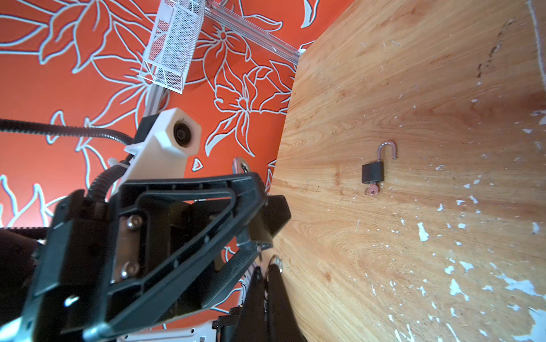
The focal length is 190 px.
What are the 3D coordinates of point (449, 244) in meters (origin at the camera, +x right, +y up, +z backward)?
(0.193, -0.078, -0.202)

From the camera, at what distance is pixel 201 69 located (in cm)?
64.9

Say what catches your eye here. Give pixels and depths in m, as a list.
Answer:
- small silver key [372, 190]: 0.296 m

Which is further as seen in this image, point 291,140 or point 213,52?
point 213,52

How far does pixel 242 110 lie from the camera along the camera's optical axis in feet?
2.301

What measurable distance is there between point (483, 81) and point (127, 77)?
76.3cm

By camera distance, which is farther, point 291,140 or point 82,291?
point 291,140

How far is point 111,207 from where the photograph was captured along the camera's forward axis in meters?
0.104

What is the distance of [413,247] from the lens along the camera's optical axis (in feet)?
0.759

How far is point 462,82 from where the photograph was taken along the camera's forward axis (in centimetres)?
22.7

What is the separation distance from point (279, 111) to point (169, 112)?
0.628 metres

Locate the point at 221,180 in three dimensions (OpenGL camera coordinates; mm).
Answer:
(-22, -7, -95)

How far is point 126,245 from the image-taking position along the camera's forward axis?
91 mm

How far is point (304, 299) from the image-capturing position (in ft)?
1.248

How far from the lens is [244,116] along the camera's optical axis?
0.703 metres

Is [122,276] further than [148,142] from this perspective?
No

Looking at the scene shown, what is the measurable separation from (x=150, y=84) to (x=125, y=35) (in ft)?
0.467

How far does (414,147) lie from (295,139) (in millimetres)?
353
